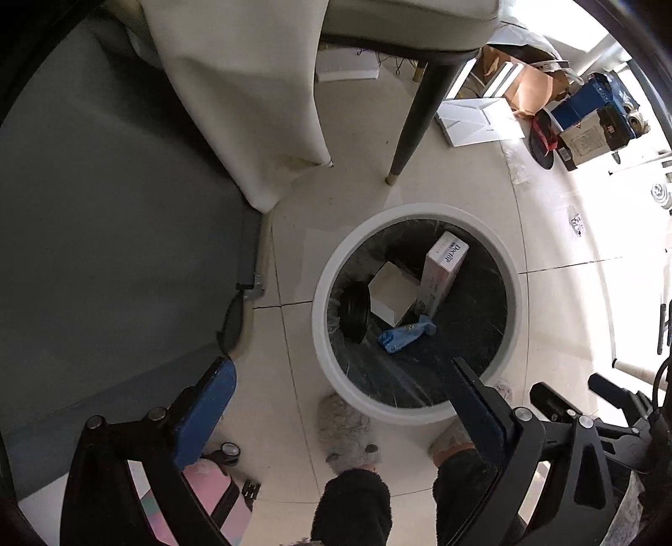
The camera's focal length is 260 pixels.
From this vantage point, how far off is the spot at (x=282, y=369)? A rough figure will do.
Answer: 52 cm
Distance from the spot at (x=229, y=337) to the spot at (x=551, y=227)? A rough figure will do.
Answer: 80 cm
What depth would a depth sensor at the camera report for the spot at (x=551, y=227)? A rough figure will do.
Answer: 49 cm
Is the spot at (x=229, y=337) nearer the camera than the spot at (x=341, y=347), or is it the reverse?
Answer: The spot at (x=341, y=347)
Measure how far the spot at (x=219, y=126) and the spot at (x=543, y=388) are from each other. A rough figure will do.
Answer: 38 cm
what is distance of the spot at (x=543, y=388) to the camera
A rough figure will do.
Answer: 13 cm
The spot at (x=214, y=246) vs the spot at (x=219, y=126): is the first one farther from the camera? Return a boolean.
Answer: True
Tell me how far it is between the spot at (x=341, y=347) and the spot at (x=282, y=369). A rough figure will do.
Answer: 27 cm
